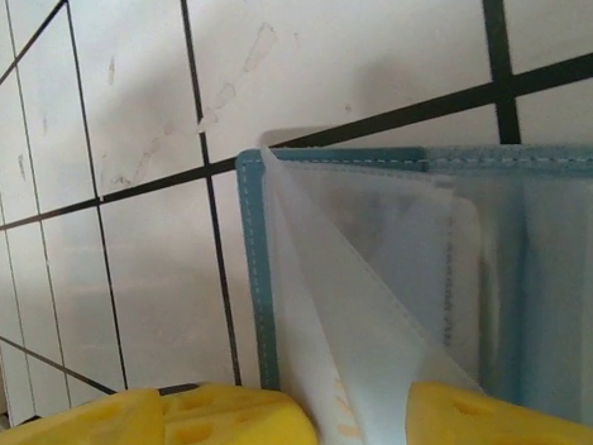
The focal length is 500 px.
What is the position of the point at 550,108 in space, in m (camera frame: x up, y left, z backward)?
(0.020, -0.044, -0.088)

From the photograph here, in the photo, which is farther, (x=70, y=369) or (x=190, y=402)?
(x=70, y=369)

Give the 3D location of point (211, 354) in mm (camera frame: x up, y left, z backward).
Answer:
(-48, 31, -179)

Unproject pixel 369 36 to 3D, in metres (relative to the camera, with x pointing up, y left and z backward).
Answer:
(0.042, -0.016, -0.113)

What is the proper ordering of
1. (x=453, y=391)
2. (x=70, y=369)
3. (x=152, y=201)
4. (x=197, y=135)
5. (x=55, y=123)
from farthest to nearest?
(x=70, y=369)
(x=55, y=123)
(x=152, y=201)
(x=197, y=135)
(x=453, y=391)

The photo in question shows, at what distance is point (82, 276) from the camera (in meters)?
0.268

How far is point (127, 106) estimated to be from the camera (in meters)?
0.204

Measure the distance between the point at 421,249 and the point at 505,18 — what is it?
0.150ft

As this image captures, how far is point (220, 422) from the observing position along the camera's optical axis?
4.84 inches

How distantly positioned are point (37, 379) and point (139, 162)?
10.42 inches

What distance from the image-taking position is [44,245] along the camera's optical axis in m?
0.314

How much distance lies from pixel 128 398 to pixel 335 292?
57 millimetres

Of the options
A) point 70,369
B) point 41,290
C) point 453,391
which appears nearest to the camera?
point 453,391

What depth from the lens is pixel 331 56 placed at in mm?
121

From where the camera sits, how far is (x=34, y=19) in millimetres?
274

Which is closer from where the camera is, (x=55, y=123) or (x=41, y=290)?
(x=55, y=123)

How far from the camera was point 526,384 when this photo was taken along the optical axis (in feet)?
0.304

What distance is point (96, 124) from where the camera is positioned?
0.752 ft

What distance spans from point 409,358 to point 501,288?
2.5 cm

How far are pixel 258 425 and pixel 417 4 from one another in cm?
10.1

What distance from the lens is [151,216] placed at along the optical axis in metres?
0.200

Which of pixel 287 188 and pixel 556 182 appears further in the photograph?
pixel 287 188

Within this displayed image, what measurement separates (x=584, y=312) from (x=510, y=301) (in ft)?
0.040
